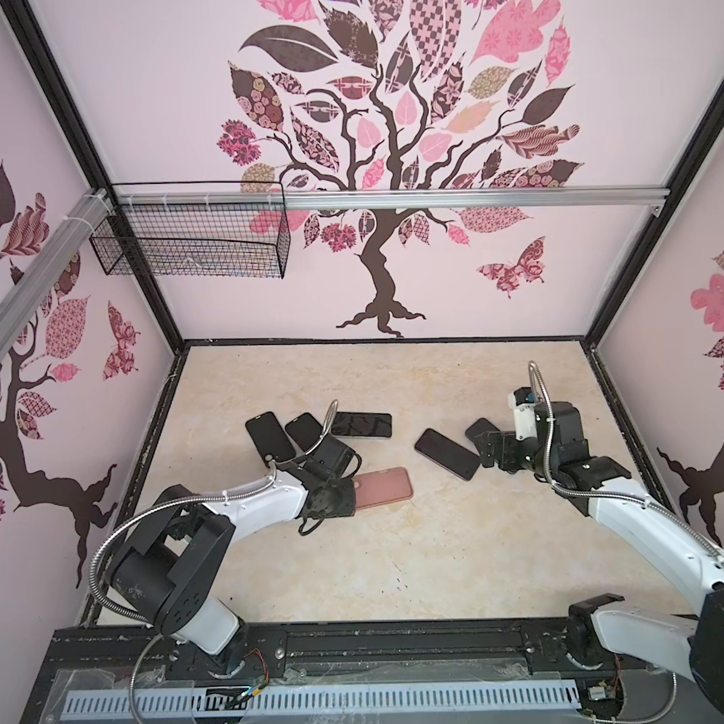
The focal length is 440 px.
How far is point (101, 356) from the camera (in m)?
0.957
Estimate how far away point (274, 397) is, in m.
1.118
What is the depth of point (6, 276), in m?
0.684
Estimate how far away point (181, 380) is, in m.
1.154
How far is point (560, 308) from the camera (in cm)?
123.0
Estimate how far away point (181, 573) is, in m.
0.443
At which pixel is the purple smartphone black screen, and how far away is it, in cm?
(450, 454), 100.6 cm
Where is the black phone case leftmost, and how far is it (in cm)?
(273, 445), 101.9 cm
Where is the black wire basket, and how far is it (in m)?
(162, 228), 0.968 m
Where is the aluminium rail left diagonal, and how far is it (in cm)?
(25, 309), 67.4 cm
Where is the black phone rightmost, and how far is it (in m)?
(481, 426), 1.053 m
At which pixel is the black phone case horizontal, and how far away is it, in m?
(384, 425), 1.060 m
